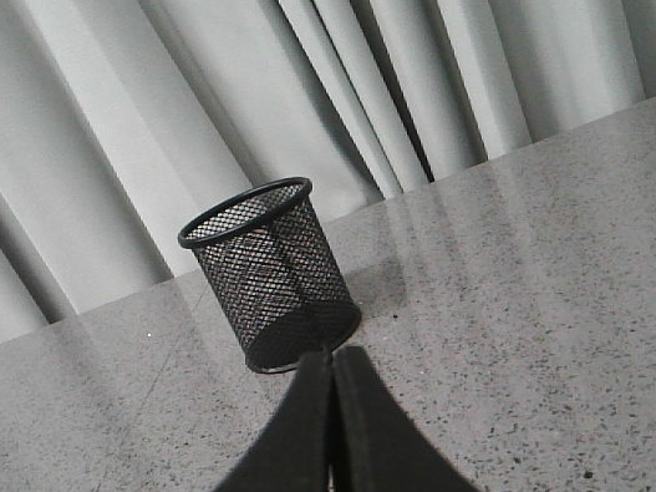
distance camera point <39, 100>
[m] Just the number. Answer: 0.631
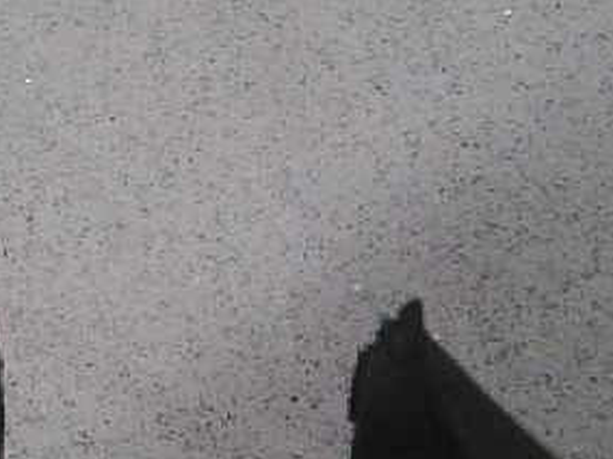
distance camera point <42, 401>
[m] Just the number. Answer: 0.466
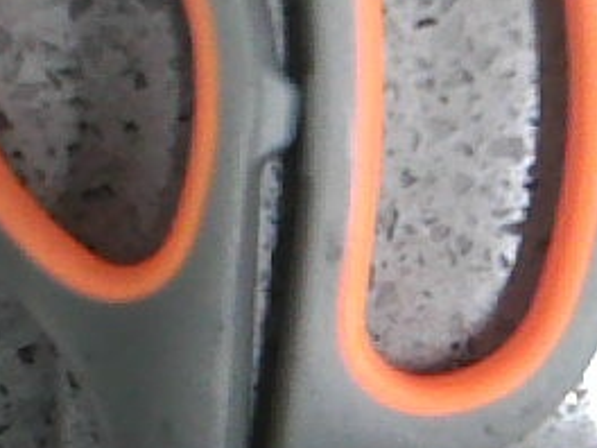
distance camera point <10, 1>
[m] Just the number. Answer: 0.121
